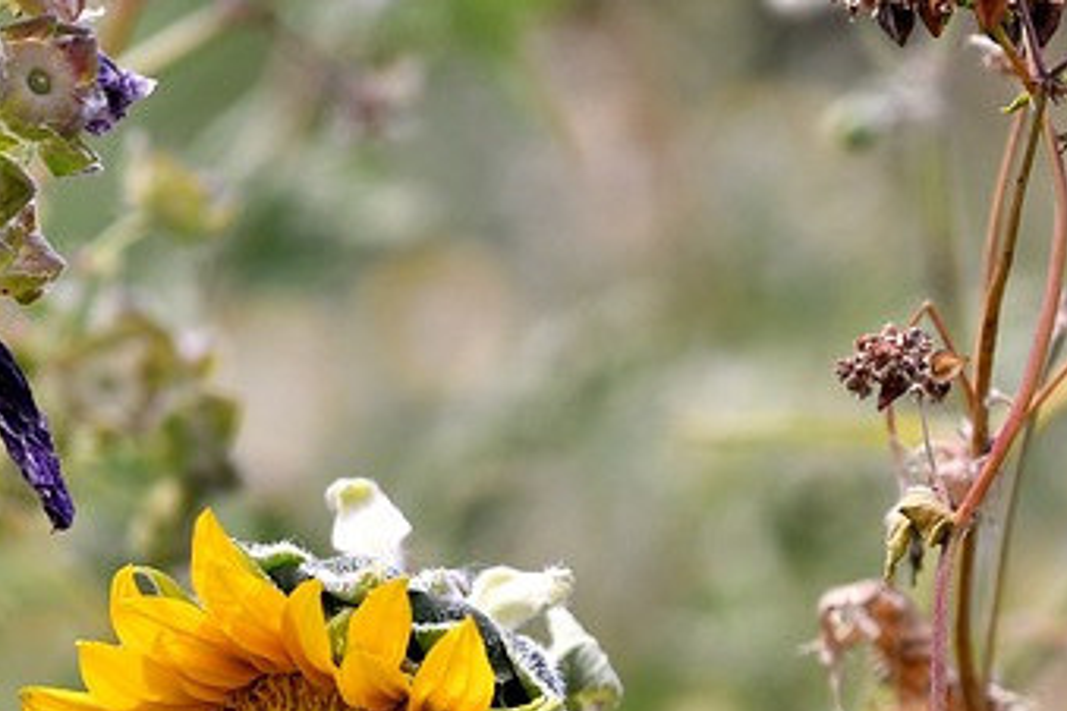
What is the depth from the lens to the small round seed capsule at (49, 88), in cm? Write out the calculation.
Opposite edges: (47, 31), (47, 130)
True size across the view ≈ 1.9 cm
Apparent size = 130 - 31 = 99 px
Focal length ≈ 13200 px
Depth = focal length * true size / apparent size = 13200 * 1.9 / 99 = 253.3 cm
